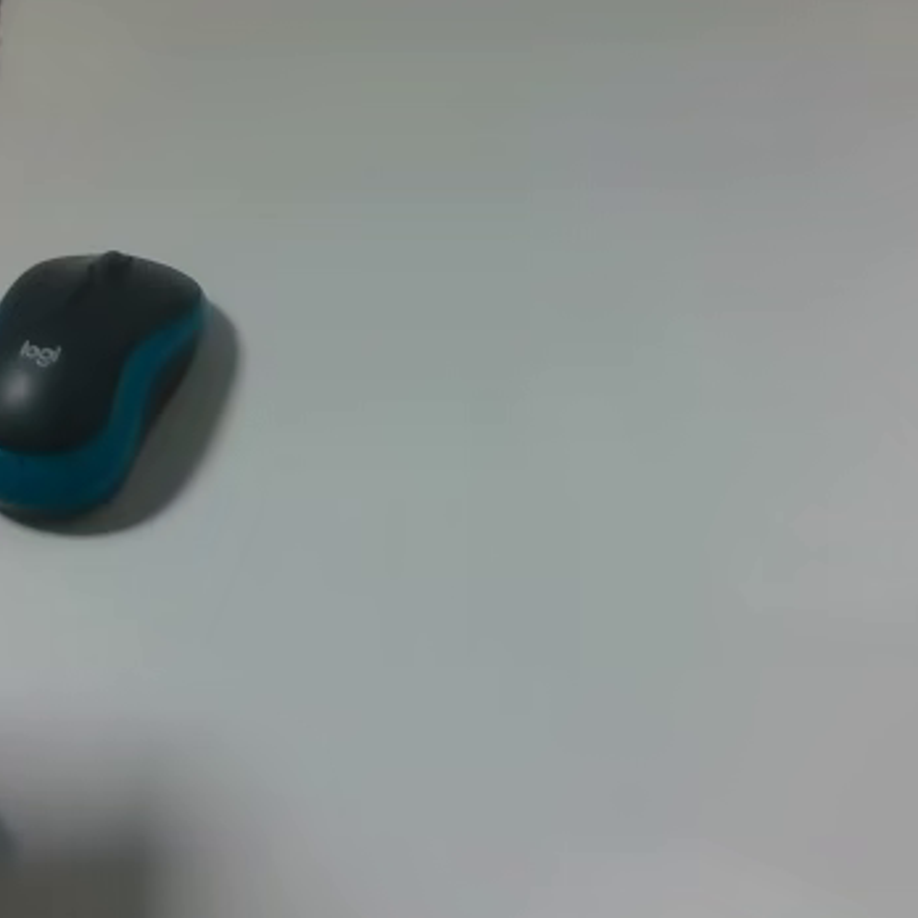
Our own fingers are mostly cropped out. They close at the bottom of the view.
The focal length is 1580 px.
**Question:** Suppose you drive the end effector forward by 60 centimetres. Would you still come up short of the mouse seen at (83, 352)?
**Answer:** nope

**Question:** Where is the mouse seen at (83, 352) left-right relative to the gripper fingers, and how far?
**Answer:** 7.8 centimetres left

